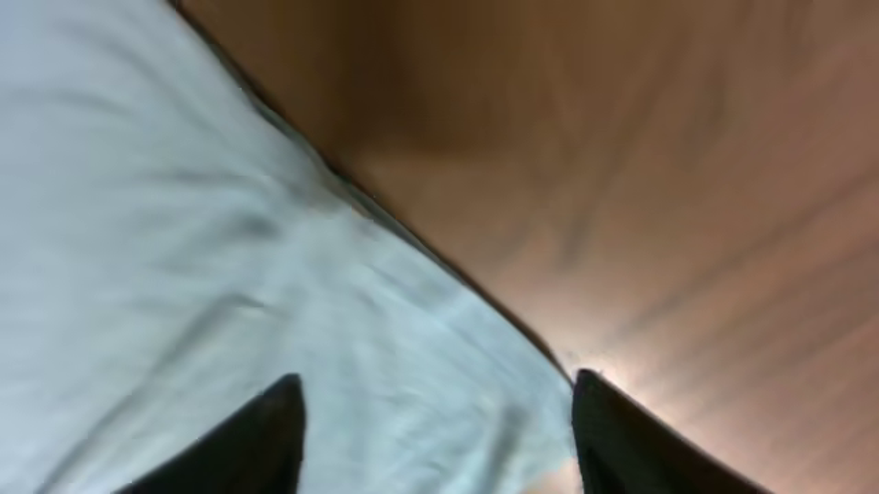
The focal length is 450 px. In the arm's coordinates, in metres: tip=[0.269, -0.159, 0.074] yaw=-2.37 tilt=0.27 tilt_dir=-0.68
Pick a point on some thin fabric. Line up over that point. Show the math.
Thin fabric: pixel (202, 280)
Spot straight below the gripper: (443, 294)
Gap right in the picture ≈ -0.103 m
Gap up in the picture ≈ 0.004 m
Picture right, in the arm's axes = (cos(yaw), sin(yaw)) = (cos(-2.37), sin(-2.37)) = (-0.717, -0.697)
Picture up, in the arm's axes = (-sin(yaw), cos(yaw)) = (0.697, -0.717)
Move = gap right · picture right + gap up · picture up = -0.103 · (-0.717, -0.697) + 0.004 · (0.697, -0.717) = (0.077, 0.069) m
Goal = tip + move = (0.269, -0.159) + (0.077, 0.069) = (0.346, -0.090) m
Length of the move = √(0.077² + 0.069²) = 0.103 m
Lined up already (within 0.02 m)? 0.103 ≥ 0.02, so no
